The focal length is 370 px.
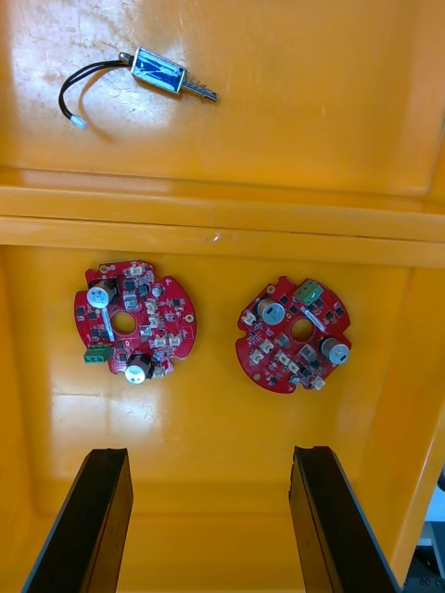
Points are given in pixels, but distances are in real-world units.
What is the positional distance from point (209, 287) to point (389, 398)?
17.7cm

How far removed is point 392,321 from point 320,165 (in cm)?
13.8

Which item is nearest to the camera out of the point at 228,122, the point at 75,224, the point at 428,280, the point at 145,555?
the point at 75,224

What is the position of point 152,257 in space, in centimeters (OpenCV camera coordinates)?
(-4.3, -2.2, 25.8)

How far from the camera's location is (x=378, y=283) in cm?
27.8

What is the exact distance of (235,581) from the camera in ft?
0.965

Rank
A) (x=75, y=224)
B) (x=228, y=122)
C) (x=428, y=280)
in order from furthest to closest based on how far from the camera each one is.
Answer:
(x=428, y=280) > (x=228, y=122) > (x=75, y=224)

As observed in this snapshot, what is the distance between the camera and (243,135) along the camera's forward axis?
0.238 meters

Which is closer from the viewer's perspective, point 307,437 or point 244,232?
point 244,232

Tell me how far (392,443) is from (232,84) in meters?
0.294

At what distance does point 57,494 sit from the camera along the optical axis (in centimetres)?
32.9

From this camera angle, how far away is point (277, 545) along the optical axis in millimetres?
325

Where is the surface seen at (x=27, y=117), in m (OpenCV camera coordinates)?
(-0.117, -0.107, 0.227)

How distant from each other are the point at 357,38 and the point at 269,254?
151 millimetres

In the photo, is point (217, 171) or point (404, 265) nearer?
point (404, 265)

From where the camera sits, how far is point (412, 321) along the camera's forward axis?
0.905 ft

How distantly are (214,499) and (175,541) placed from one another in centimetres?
4.8

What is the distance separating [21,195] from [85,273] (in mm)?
84

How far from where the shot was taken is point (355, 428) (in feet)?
1.054

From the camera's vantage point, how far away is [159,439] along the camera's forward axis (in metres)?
0.313

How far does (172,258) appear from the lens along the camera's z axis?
26.0 centimetres

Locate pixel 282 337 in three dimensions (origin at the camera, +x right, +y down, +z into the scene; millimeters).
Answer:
(52, 38, 275)

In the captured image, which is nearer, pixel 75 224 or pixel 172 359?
pixel 75 224
